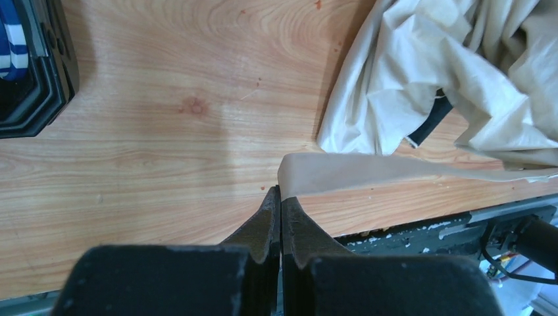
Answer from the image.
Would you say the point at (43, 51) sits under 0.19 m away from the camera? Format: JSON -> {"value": true}
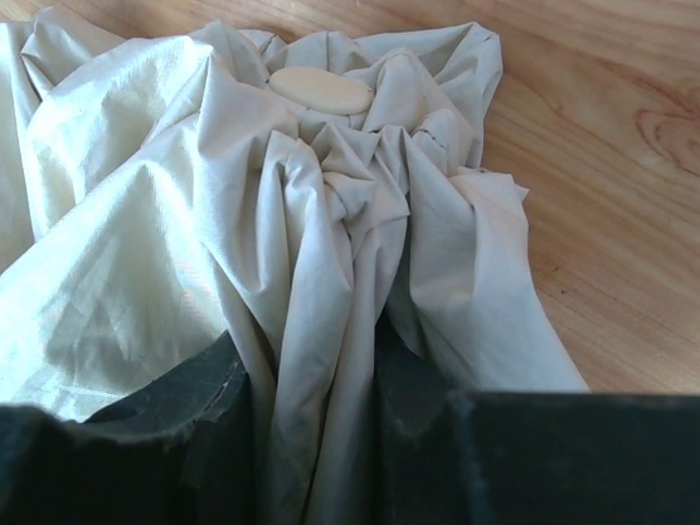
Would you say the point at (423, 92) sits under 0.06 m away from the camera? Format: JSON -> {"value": false}
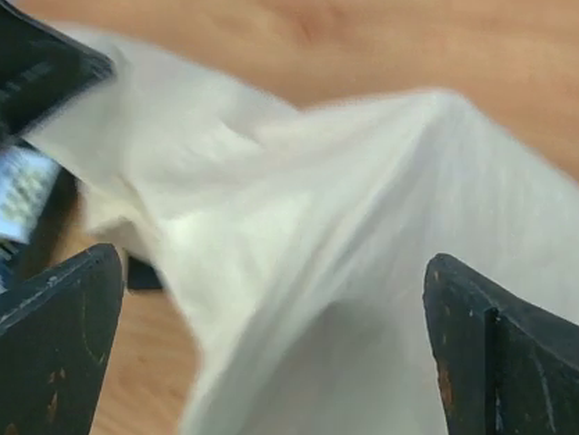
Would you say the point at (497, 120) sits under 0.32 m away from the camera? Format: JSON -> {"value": false}
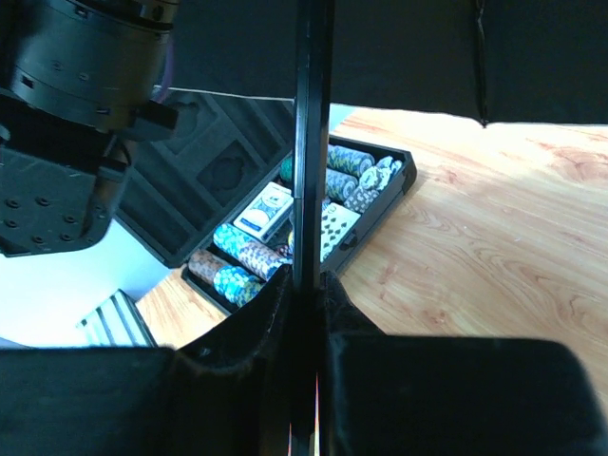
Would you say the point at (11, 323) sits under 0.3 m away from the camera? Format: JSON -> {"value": false}
